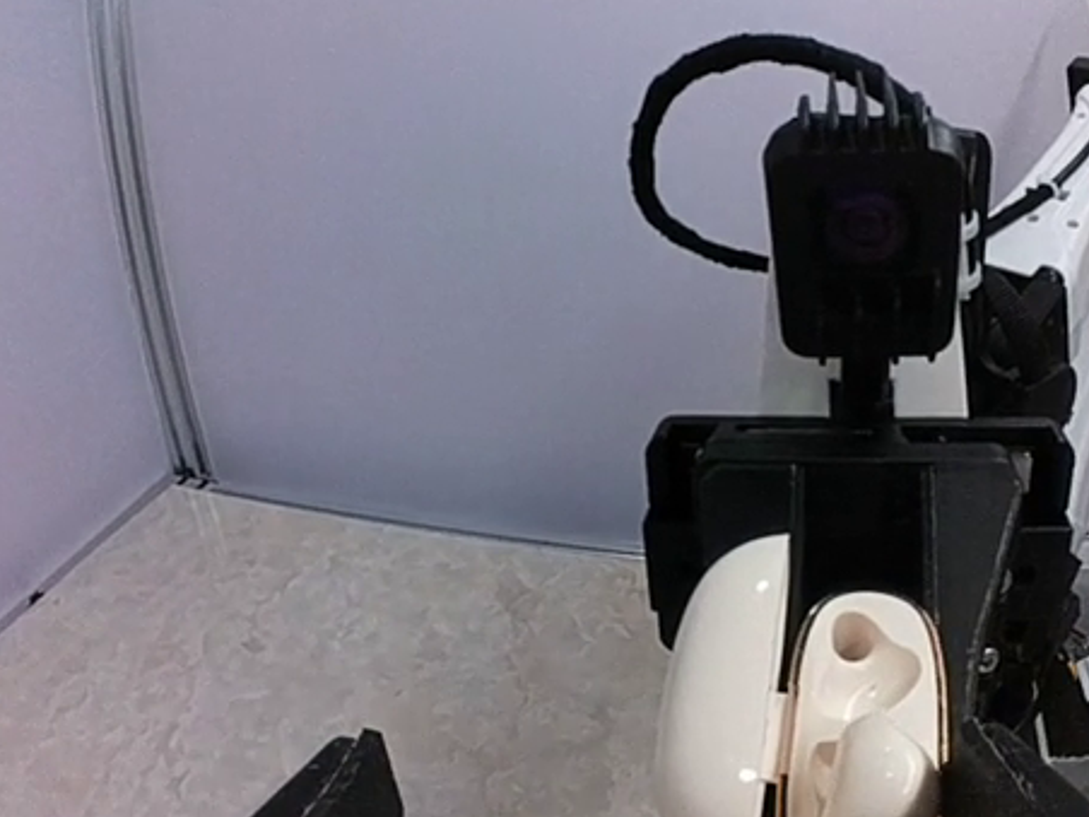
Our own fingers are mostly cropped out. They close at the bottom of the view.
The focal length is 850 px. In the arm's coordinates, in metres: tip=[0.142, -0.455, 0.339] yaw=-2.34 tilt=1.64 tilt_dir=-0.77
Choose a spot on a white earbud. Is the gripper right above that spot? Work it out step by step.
White earbud: pixel (880, 784)
Going straight down, the gripper lands at: (665, 781)
Gap right in the image ≈ 0.026 m
Gap up in the image ≈ -0.001 m
Image right, in the arm's axes = (cos(yaw), sin(yaw)) = (cos(-2.34), sin(-2.34)) = (-0.696, -0.718)
Image up, in the arm's axes = (-sin(yaw), cos(yaw)) = (0.718, -0.696)
Move = gap right × image right + gap up × image up = 0.026 × (-0.696, -0.718) + (-0.001) × (0.718, -0.696) = (-0.019, -0.018) m
Goal = tip + move = (0.142, -0.455) + (-0.019, -0.018) = (0.123, -0.473) m
Distance to move = √((-0.019)² + (-0.018)²) = 0.026 m
Lined up (within 0.02 m)? 0.026 ≥ 0.02, so no
